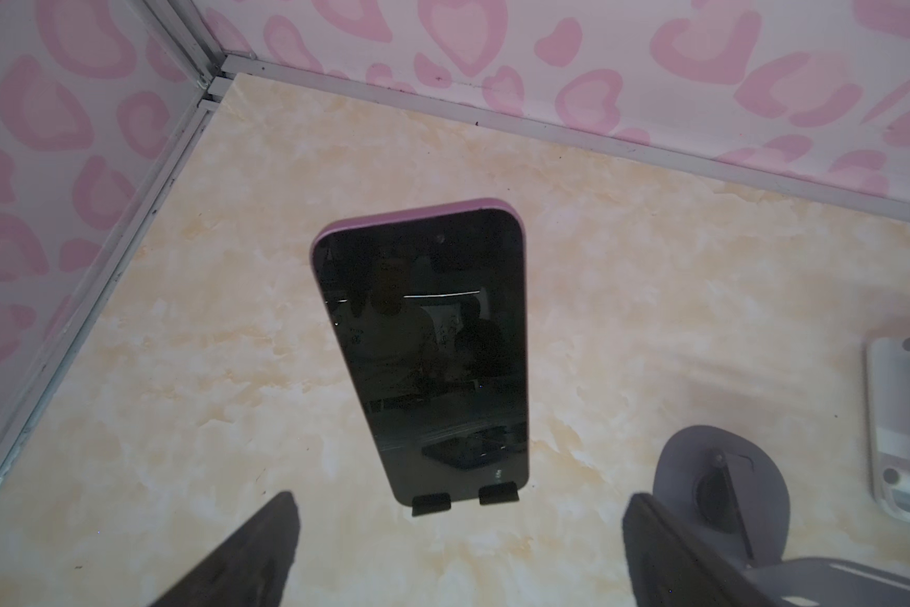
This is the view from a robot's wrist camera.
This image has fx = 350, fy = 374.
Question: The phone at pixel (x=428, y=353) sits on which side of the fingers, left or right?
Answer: Left.

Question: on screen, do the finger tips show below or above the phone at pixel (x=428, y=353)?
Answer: Below.

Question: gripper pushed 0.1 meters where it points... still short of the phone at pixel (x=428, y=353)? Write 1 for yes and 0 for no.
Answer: 0

